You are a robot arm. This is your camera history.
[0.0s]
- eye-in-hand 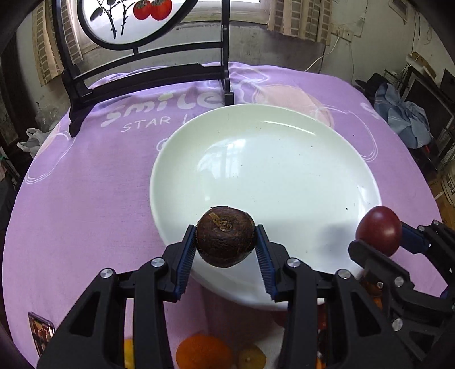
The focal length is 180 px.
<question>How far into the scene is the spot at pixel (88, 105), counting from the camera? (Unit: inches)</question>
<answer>11.1 inches</answer>
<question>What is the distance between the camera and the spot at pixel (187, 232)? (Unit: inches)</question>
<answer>4.2 inches</answer>
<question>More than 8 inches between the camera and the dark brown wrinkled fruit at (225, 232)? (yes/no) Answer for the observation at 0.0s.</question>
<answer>no</answer>
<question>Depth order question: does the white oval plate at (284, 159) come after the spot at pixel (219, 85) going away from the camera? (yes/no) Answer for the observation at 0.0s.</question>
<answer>no</answer>
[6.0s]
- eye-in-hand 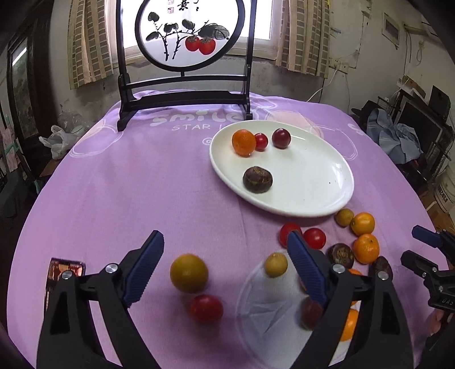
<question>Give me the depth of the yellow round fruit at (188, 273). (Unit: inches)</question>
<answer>5.6 inches</answer>
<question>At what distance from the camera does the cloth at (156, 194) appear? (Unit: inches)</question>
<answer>9.5 inches</answer>
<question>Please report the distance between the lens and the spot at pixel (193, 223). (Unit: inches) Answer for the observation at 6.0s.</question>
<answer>8.4 inches</answer>
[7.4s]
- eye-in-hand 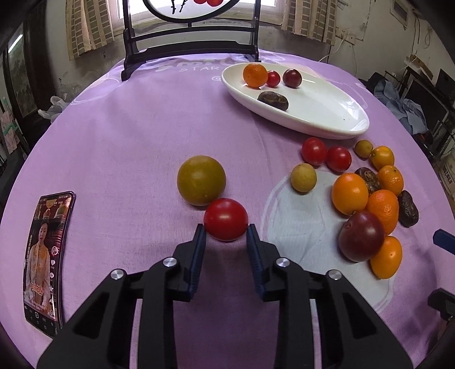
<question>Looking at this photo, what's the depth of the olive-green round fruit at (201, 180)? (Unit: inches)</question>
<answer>4.7 inches</answer>
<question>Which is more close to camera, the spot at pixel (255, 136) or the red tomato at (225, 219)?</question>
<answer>the red tomato at (225, 219)</answer>
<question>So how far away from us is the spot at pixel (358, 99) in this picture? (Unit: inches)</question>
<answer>12.0 inches</answer>
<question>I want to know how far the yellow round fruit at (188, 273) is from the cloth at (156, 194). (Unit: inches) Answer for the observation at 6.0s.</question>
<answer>5.4 inches</answer>
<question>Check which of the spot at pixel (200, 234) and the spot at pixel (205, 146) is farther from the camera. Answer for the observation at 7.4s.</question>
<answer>the spot at pixel (205, 146)</answer>
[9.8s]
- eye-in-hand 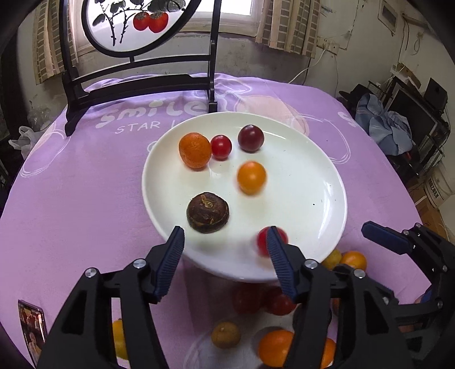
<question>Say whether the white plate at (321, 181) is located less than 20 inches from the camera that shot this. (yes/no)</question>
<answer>yes</answer>
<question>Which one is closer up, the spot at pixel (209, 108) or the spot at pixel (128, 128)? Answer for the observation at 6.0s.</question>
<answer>the spot at pixel (128, 128)</answer>
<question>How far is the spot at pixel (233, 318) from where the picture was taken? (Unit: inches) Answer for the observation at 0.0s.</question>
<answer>4.6 inches</answer>
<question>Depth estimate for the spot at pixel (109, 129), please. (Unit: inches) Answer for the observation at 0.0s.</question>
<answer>9.7 inches</answer>
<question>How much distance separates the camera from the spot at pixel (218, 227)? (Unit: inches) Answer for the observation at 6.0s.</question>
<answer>8.3 inches</answer>
